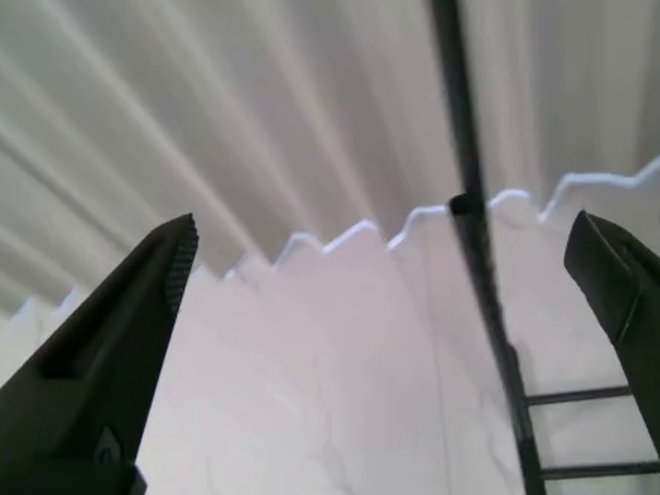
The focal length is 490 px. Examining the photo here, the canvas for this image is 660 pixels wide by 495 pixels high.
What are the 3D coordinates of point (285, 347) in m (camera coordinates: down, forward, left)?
(0.265, 1.293, 0.115)

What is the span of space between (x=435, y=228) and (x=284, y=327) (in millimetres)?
499

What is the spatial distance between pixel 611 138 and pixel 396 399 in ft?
2.64

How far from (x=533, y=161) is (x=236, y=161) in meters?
0.74

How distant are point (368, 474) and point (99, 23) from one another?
3.457 ft

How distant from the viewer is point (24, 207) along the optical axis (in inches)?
51.54

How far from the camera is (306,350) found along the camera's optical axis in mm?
1268

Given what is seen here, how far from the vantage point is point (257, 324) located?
1368 mm

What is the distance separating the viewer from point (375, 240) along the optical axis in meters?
1.39

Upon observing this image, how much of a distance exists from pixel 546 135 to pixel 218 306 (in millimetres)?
1007

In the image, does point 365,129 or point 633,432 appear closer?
point 633,432

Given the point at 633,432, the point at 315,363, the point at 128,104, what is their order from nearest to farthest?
the point at 633,432 < the point at 128,104 < the point at 315,363

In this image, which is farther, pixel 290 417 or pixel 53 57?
pixel 290 417

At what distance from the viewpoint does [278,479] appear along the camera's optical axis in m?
1.10

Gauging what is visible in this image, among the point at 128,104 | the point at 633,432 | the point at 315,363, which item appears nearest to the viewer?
the point at 633,432

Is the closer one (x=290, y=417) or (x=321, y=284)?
(x=290, y=417)

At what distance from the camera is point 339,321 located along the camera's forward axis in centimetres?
128.1

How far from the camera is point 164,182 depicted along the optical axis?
4.055 ft

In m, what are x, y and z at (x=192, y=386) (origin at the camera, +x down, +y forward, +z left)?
(0.377, 1.328, 0.370)

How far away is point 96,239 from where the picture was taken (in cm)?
141.5

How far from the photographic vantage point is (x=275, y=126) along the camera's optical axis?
1134 mm

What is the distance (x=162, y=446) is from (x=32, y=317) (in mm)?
808

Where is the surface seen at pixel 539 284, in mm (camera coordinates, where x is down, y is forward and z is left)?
(89, 1147, -502)
